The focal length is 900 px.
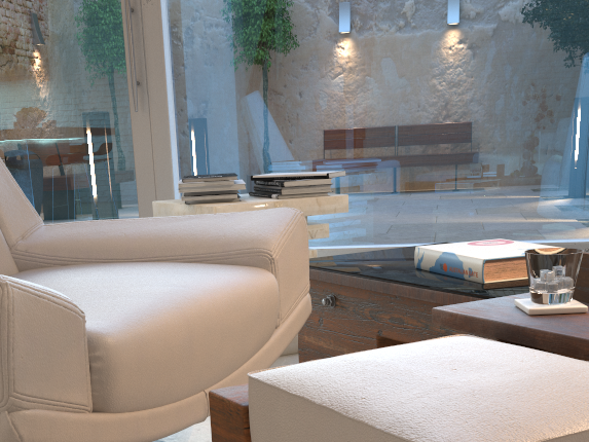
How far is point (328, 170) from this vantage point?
402 cm

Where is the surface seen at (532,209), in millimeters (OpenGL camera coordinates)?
(986, 37, -3897)

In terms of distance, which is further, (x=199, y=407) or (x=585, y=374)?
(x=199, y=407)

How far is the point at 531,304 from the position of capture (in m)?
1.51

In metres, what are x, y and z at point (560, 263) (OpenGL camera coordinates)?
(0.42, -0.07, -1.47)

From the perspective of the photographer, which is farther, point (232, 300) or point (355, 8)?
point (355, 8)

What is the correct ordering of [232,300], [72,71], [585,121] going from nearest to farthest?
[232,300] → [585,121] → [72,71]

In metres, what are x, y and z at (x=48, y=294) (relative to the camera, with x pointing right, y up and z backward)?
(-0.35, -0.10, -1.27)

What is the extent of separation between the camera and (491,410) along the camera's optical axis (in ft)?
2.83

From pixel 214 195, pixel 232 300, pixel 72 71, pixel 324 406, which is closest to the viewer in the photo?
pixel 324 406

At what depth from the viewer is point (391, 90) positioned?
13.0 ft

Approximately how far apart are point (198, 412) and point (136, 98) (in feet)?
8.48

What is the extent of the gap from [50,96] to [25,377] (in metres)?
3.15

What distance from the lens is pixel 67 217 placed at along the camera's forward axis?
4230 millimetres

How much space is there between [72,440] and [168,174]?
283 centimetres

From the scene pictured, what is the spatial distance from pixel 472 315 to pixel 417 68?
2549 millimetres

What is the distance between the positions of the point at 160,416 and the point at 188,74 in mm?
2755

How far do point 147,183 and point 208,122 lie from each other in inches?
14.6

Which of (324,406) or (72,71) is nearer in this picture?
(324,406)

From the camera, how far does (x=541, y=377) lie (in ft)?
3.13

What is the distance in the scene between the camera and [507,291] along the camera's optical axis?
1.97 m

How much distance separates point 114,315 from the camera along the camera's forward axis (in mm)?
1454

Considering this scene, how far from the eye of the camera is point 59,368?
128 centimetres
